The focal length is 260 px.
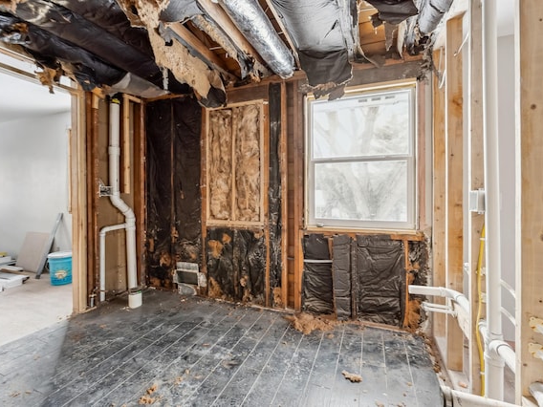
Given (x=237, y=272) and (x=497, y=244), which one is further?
(x=237, y=272)

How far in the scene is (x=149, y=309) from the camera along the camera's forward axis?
9.66 feet

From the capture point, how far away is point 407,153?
96.3 inches

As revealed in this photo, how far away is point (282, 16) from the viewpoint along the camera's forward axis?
173 centimetres

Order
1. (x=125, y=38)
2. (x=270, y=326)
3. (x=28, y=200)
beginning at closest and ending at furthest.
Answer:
(x=125, y=38) → (x=270, y=326) → (x=28, y=200)

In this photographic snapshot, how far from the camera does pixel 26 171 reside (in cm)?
488

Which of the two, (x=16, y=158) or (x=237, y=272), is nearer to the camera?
(x=237, y=272)

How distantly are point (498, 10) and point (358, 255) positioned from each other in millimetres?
2204

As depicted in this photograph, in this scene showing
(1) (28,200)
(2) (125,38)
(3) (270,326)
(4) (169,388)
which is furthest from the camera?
(1) (28,200)

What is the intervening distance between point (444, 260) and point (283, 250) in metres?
1.49

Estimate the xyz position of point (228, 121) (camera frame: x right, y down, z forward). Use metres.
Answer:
(-0.51, -0.97, 3.15)

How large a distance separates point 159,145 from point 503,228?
3791 mm

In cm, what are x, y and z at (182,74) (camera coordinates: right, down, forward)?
(-83, -120, 247)

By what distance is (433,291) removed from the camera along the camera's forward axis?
1794 millimetres

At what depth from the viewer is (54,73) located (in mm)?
2455

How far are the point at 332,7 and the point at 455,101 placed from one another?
1.03 metres

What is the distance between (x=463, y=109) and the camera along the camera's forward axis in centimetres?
177

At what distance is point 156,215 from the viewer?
139 inches

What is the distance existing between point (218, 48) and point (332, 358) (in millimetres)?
2934

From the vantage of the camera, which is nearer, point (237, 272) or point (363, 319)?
point (363, 319)

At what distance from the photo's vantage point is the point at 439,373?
1.84 meters

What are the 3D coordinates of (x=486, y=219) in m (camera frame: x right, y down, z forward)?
(1.00, 0.07, 1.20)

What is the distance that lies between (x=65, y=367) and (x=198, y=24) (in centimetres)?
267
